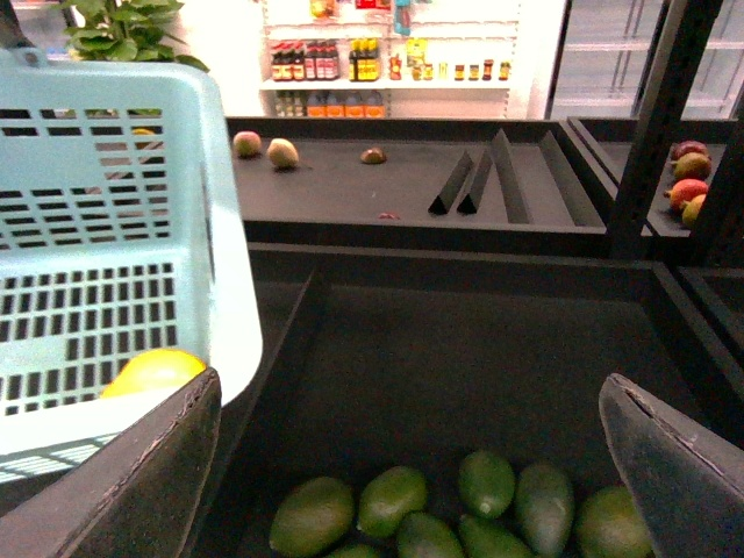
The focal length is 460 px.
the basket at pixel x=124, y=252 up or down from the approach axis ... down
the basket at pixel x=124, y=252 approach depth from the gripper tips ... 31.4 centimeters
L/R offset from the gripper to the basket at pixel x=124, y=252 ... left: 24.2 centimeters
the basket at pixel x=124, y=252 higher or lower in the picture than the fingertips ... higher
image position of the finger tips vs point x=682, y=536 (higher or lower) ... higher
